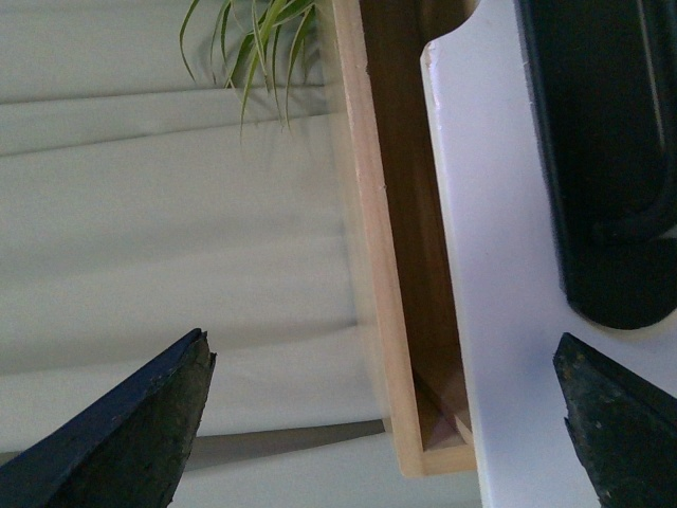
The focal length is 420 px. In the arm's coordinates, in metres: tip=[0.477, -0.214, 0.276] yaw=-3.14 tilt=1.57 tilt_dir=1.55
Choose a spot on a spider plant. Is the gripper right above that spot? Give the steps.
Spider plant: at (276, 18)
Going straight down, the gripper lands at: (606, 307)
Error right in the picture ≈ -0.086 m
Error up in the picture ≈ -0.383 m, ignoring height (the point only appears above the landing spot because of the viewpoint)
Picture right, in the arm's axes = (cos(yaw), sin(yaw)) = (cos(-3.14), sin(-3.14)) = (-1.000, -0.002)
Picture up, in the arm's axes = (-sin(yaw), cos(yaw)) = (0.002, -1.000)
Move = error right × picture right + error up × picture up = -0.086 × (-1.000, -0.002) + (-0.383) × (0.002, -1.000) = (0.085, 0.383) m
New position = tip + move = (0.477, -0.214) + (0.085, 0.383) = (0.562, 0.169) m
Distance to move = √(0.085² + 0.383²) = 0.392 m
Lined up (within 0.02 m)? 0.392 ≥ 0.02, so no
